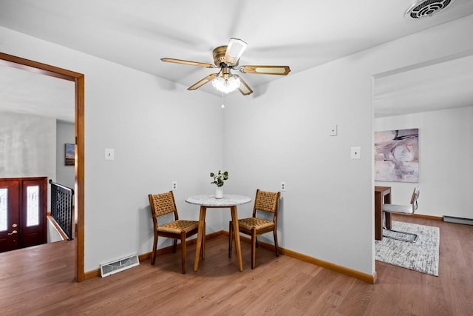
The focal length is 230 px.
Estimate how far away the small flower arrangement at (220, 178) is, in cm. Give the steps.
Edges: (209, 176), (228, 176)
Physical size ≈ 24.1 cm
Size in pixels = 228 − 209 = 19 px
Depth = focal length × physical size ÷ size in pixels = 230 × 24.1 ÷ 19 = 291.7 cm
